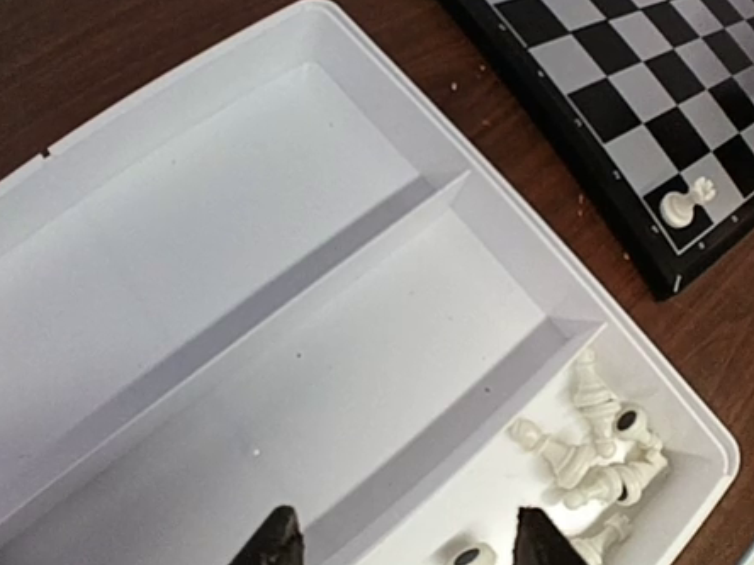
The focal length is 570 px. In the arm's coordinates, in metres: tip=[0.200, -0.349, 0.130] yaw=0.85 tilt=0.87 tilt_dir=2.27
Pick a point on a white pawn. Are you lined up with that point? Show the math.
White pawn: pixel (598, 404)
Going straight down, the gripper lands at: (354, 507)
Gap right in the image ~ 0.097 m
Gap up in the image ~ 0.038 m
Image right, in the arm's axes = (cos(yaw), sin(yaw)) = (cos(0.85), sin(0.85)) = (0.660, 0.751)
Image up, in the arm's axes = (-sin(yaw), cos(yaw)) = (-0.751, 0.660)
Move = gap right * image right + gap up * image up = 0.097 * (0.660, 0.751) + 0.038 * (-0.751, 0.660) = (0.035, 0.098) m
Target = tip + move = (0.200, -0.349) + (0.035, 0.098) = (0.235, -0.251) m
Distance to move = sqrt(0.035**2 + 0.098**2) = 0.104 m
Lined up (within 0.02 m)? 0.104 >= 0.02, so no
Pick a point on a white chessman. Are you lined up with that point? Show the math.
White chessman: pixel (568, 460)
Going straight down, the gripper lands at: (354, 507)
Gap right in the image ~ 0.080 m
Gap up in the image ~ 0.016 m
Image right, in the arm's axes = (cos(yaw), sin(yaw)) = (cos(0.85), sin(0.85)) = (0.660, 0.751)
Image up, in the arm's axes = (-sin(yaw), cos(yaw)) = (-0.751, 0.660)
Move = gap right * image right + gap up * image up = 0.080 * (0.660, 0.751) + 0.016 * (-0.751, 0.660) = (0.041, 0.071) m
Target = tip + move = (0.200, -0.349) + (0.041, 0.071) = (0.241, -0.278) m
Distance to move = sqrt(0.041**2 + 0.071**2) = 0.082 m
Lined up (within 0.02 m)? 0.082 >= 0.02, so no
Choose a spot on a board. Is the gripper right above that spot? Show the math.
Board: pixel (635, 36)
Going straight down, the gripper lands at: (354, 507)
Gap right in the image ~ 0.149 m
Gap up in the image ~ 0.240 m
Image right, in the arm's axes = (cos(yaw), sin(yaw)) = (cos(0.85), sin(0.85)) = (0.660, 0.751)
Image up, in the arm's axes = (-sin(yaw), cos(yaw)) = (-0.751, 0.660)
Move = gap right * image right + gap up * image up = 0.149 * (0.660, 0.751) + 0.240 * (-0.751, 0.660) = (-0.082, 0.270) m
Target = tip + move = (0.200, -0.349) + (-0.082, 0.270) = (0.118, -0.079) m
Distance to move = sqrt((-0.082)**2 + 0.270**2) = 0.282 m
Lined up (within 0.02 m)? 0.282 >= 0.02, so no
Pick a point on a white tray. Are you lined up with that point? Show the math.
White tray: pixel (262, 290)
Going straight down, the gripper lands at: (354, 507)
Gap right in the image ~ -0.039 m
Gap up in the image ~ 0.081 m
Image right, in the arm's axes = (cos(yaw), sin(yaw)) = (cos(0.85), sin(0.85)) = (0.660, 0.751)
Image up, in the arm's axes = (-sin(yaw), cos(yaw)) = (-0.751, 0.660)
Move = gap right * image right + gap up * image up = -0.039 * (0.660, 0.751) + 0.081 * (-0.751, 0.660) = (-0.087, 0.024) m
Target = tip + move = (0.200, -0.349) + (-0.087, 0.024) = (0.113, -0.325) m
Distance to move = sqrt((-0.087)**2 + 0.024**2) = 0.090 m
Lined up (within 0.02 m)? 0.090 >= 0.02, so no
